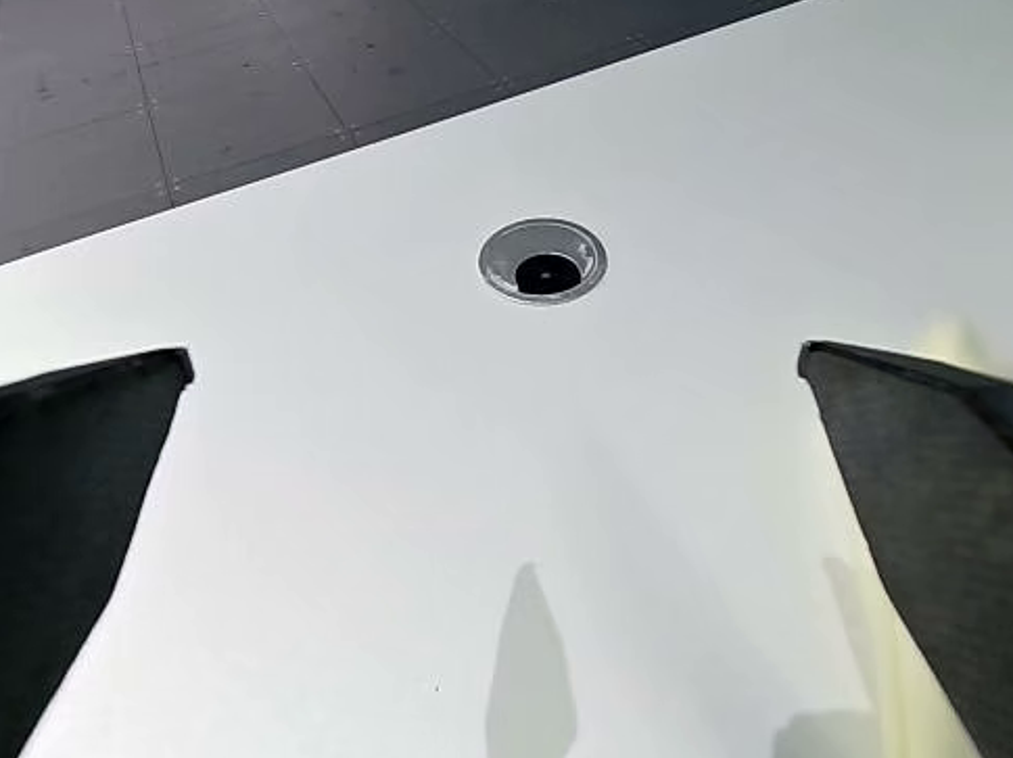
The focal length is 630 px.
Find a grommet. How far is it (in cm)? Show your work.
Location: (544, 264)
Edges: (479, 262), (606, 262)
Apparent size = 606 - 479 = 127 px
Actual size ≈ 6.3 cm
Depth = focal length * actual size / apparent size = 630 * 6.3 / 127 = 31.3 cm
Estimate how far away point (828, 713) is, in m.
0.173
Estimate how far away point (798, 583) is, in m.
0.197
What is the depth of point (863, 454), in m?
0.084
